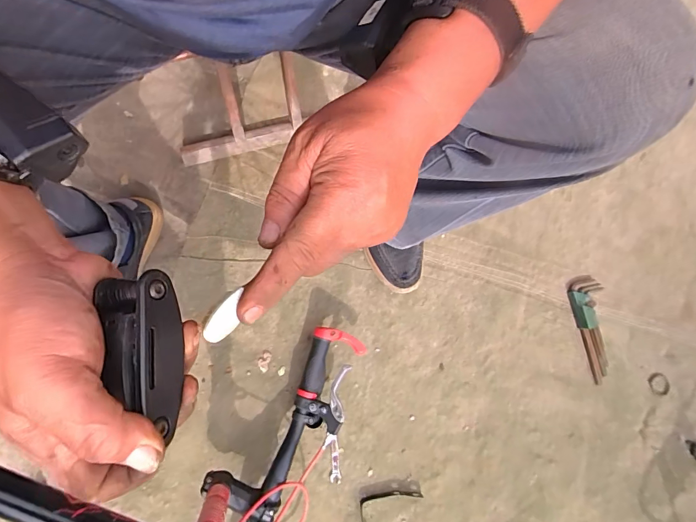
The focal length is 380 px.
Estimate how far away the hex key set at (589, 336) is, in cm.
66.8
